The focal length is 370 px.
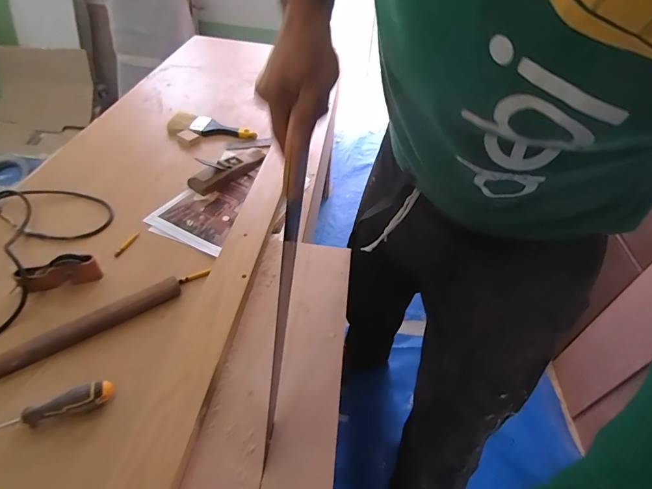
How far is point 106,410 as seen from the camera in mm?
497

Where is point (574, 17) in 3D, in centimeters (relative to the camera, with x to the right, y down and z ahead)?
(8.9, -8.1, 12.7)

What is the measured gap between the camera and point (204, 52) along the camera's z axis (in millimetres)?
1401

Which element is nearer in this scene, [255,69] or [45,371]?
[45,371]

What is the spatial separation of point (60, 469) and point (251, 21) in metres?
2.180

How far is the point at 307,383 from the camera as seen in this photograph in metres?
0.521

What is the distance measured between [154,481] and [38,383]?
0.236 m

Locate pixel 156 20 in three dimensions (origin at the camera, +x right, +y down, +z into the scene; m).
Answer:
(-0.827, -1.099, 1.863)

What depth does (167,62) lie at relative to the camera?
4.205 feet

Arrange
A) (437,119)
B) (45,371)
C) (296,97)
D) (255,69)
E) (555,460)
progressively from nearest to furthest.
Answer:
(437,119), (296,97), (45,371), (555,460), (255,69)

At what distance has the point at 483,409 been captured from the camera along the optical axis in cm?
50.5

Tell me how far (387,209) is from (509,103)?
351mm

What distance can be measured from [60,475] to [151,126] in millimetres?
816

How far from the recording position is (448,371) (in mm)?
516

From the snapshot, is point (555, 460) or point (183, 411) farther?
point (555, 460)

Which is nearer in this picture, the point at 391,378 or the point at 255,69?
the point at 391,378

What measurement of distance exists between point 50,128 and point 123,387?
6.650 feet

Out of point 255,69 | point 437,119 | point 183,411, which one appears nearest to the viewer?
point 437,119

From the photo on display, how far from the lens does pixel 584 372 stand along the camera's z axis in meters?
1.112

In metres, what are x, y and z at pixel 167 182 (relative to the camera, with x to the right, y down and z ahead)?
(-0.350, -0.138, 0.842)

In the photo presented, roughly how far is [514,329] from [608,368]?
86.6 centimetres

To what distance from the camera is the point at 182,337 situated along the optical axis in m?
0.554

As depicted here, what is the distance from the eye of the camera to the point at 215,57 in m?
1.385
